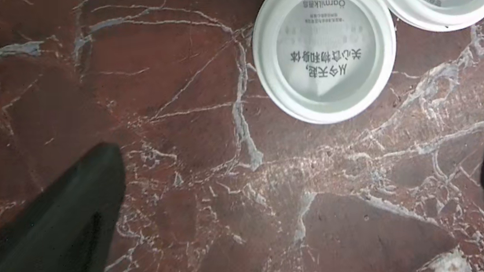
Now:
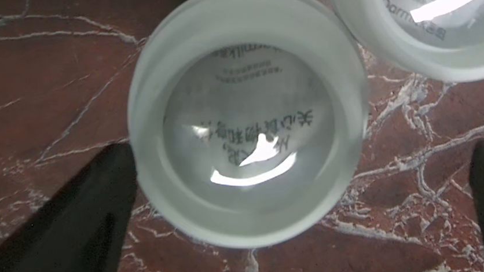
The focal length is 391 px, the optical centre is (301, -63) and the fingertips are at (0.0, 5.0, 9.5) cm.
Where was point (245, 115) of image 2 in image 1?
[321, 45]
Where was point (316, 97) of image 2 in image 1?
[363, 39]
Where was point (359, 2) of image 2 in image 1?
out of view
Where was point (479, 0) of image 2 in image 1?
out of view
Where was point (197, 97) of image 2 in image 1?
[292, 36]
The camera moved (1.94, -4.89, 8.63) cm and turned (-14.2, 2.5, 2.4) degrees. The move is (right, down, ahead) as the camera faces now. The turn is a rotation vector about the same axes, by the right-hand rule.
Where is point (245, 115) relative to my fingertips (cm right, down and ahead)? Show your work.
Same point in image 1: (321, 45)
Lens distortion: small
Corrected for the turn = (321, 45) rotated by (14.2, -2.5, -2.4) degrees = (306, -55)
Parallax in y = -55 - 115 = -170 px
Pixels from centre = -55 - (-63) = 8 px
Depth = (focal length * move down - pixels from centre * move ahead) / parallax = (391 * (-4.89) - 8 * 8.63) / (-170) = (-1911.99 - 69.04) / (-170) = -1981.03 / (-170) = 11.7 cm
Right of the camera ~ -1.7 cm
Down from the camera ~ 5.0 cm
From the fingertips = (right, down, depth) - fingertips = (-1.7, 5.0, 11.7) - (0.0, 5.0, 9.5) = (-1.7, 0.0, 2.2) cm
Between the fingers? no
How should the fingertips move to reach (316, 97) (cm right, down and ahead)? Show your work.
Same point in image 1: (363, 39)
Lens distortion: small
Corrected for the turn = (363, 39) rotated by (14.2, -2.5, -2.4) degrees = (346, -63)
Parallax in y = -63 - 97 = -160 px
Pixels from centre = -63 - (-63) = 0 px
Depth = (focal length * move down - pixels from centre * move ahead) / parallax = (391 * (-4.89) - 0 * 8.63) / (-160) = (-1911.99 - 0) / (-160) = -1911.99 / (-160) = 11.9 cm
Right of the camera ~ 0.4 cm
Down from the camera ~ 4.6 cm
From the fingertips = (right, down, depth) - fingertips = (0.4, 4.6, 11.9) - (0.0, 5.0, 9.5) = (0.4, -0.4, 2.4) cm
Between the fingers? no
